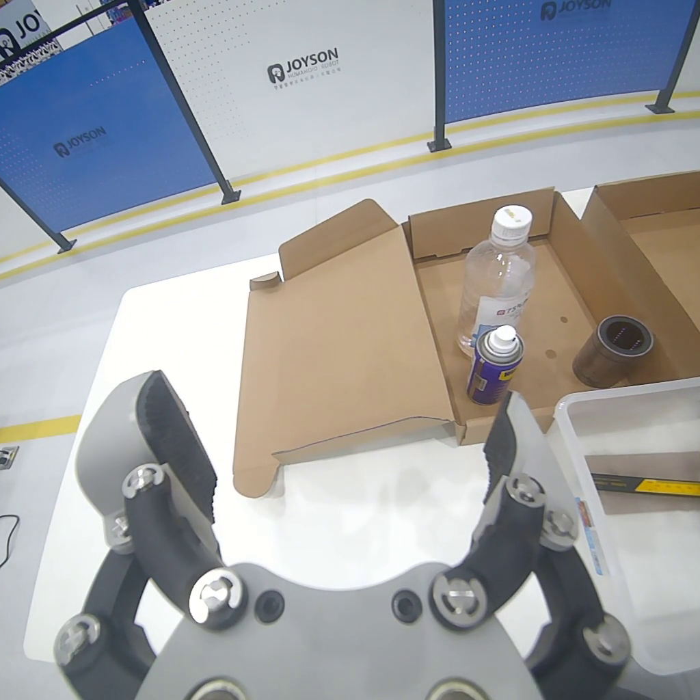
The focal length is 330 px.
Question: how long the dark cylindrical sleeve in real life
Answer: 8.3 centimeters

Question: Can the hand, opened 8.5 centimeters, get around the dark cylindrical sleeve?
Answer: yep

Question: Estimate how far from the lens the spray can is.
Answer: 31.6 centimeters

